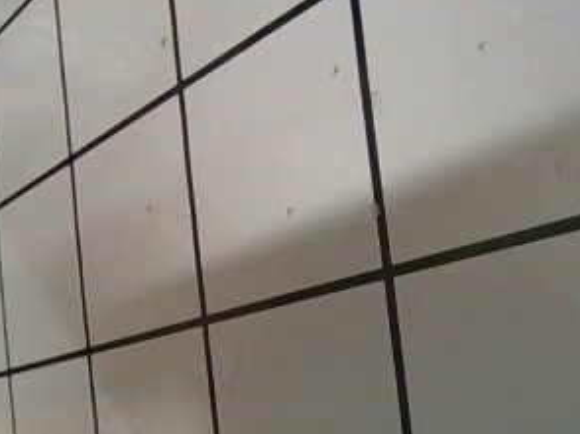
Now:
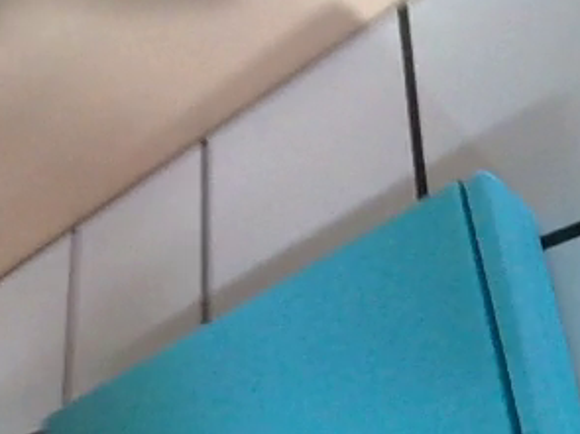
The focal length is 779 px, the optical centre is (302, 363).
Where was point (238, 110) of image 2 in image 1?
out of view
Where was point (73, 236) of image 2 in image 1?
out of view
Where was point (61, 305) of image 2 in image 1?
out of view
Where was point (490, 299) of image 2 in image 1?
out of view
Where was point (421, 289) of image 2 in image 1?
out of view
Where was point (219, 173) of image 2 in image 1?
out of view
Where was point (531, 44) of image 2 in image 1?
out of view
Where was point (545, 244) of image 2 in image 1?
out of view
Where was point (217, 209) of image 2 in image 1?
out of view
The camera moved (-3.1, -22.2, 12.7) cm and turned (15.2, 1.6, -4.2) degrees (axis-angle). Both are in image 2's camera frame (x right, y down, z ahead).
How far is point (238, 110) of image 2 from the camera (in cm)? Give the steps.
Same point in image 1: out of view, so can't triangulate
Depth ≈ 29.7 cm
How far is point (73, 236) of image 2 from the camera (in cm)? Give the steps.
Same point in image 1: out of view, so can't triangulate
Depth ≈ 37.6 cm
